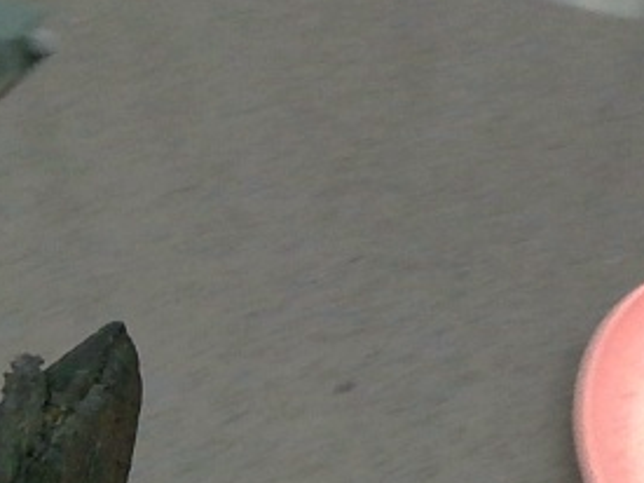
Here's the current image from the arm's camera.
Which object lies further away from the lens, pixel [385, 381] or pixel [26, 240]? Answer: Pixel [26, 240]
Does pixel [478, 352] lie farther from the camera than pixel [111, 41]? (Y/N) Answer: N
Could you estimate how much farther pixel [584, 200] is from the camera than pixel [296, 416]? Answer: About 10cm
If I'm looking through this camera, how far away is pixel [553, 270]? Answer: About 48cm
